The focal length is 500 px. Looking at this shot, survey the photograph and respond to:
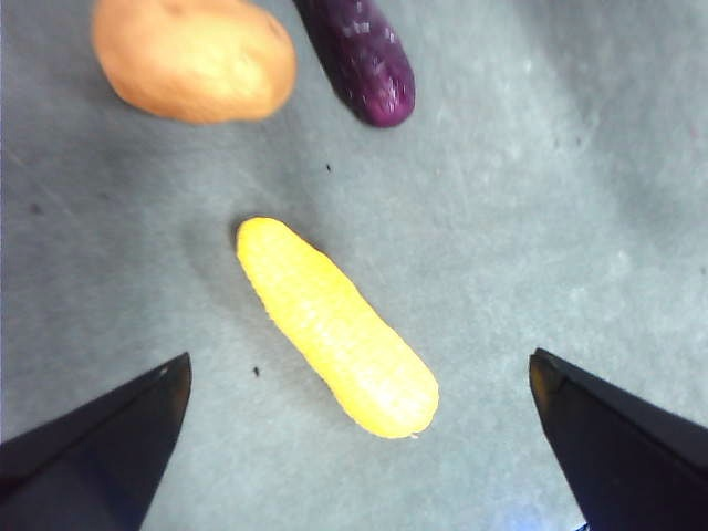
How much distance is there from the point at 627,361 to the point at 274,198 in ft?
0.91

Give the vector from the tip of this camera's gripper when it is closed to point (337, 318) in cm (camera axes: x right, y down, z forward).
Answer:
(-1.1, -0.3, 9.7)

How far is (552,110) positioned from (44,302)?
1.148 ft

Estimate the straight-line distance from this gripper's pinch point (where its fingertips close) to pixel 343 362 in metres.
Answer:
0.10

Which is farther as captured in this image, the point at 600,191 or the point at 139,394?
the point at 600,191

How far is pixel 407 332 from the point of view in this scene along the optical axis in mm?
291

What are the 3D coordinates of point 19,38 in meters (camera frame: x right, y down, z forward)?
(-0.159, -0.106, 0.232)

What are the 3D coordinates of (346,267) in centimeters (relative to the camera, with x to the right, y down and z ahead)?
(-0.9, 0.0, 28.2)

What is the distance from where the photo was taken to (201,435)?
0.23 m

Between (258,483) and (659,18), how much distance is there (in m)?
0.52

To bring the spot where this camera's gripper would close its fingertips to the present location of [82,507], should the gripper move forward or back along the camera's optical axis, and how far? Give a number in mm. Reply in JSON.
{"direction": "back", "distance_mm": 45}

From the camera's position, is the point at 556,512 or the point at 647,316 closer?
the point at 556,512

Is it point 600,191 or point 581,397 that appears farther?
point 600,191

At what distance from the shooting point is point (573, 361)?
342 millimetres

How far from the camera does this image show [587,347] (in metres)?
0.35

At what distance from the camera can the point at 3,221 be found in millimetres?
215

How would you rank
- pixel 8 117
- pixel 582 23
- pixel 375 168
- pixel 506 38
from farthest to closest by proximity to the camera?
1. pixel 582 23
2. pixel 506 38
3. pixel 375 168
4. pixel 8 117

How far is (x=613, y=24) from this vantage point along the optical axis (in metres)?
0.44

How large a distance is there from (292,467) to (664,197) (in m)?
0.37

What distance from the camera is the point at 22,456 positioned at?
0.08 metres

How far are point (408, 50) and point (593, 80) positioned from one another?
0.570 ft

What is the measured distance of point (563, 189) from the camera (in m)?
0.37

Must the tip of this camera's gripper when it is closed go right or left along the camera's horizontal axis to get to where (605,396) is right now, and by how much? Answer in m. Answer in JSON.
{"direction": "right", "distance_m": 0.050}

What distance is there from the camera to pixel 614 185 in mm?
395

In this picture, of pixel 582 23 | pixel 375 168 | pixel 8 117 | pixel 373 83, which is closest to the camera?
pixel 8 117

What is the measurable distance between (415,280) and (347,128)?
0.10 m

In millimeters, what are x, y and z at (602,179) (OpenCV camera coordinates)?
(185, -67, 390)
